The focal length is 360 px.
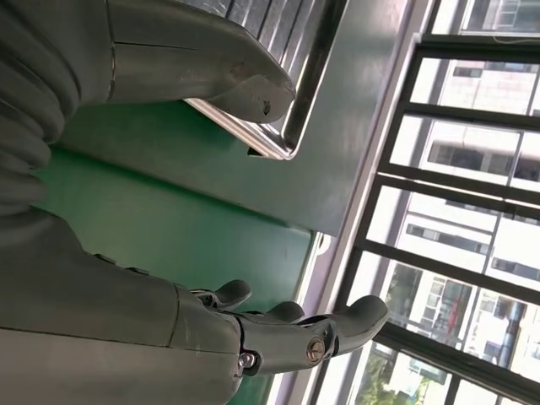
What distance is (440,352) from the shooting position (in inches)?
105.83

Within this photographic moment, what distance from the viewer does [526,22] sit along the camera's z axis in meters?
2.919

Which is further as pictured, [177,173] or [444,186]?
[444,186]

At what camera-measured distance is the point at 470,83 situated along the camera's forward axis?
3099mm

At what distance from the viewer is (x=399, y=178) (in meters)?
3.185

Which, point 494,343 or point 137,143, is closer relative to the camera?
point 137,143

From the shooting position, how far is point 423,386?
2.689m

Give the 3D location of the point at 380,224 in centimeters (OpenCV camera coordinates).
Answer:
(98.2, 19.9, 318.1)

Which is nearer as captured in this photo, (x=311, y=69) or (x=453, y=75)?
(x=311, y=69)

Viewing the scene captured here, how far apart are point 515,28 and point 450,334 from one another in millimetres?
2606

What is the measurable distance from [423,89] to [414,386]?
2554 mm

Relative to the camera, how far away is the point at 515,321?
254.7 cm

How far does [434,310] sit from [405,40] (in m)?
2.210

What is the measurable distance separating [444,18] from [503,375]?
119.23 inches

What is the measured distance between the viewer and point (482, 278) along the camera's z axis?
271.3 centimetres

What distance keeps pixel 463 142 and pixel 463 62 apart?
758 mm

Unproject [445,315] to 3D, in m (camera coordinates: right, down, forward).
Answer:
(1.388, 0.895, 2.765)

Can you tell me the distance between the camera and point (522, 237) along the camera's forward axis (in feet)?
8.734

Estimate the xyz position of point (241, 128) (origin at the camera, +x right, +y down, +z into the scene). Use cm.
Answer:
(-2.6, -7.0, 34.6)

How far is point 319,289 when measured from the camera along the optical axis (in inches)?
106.62

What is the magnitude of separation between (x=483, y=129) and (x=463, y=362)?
1.894 metres
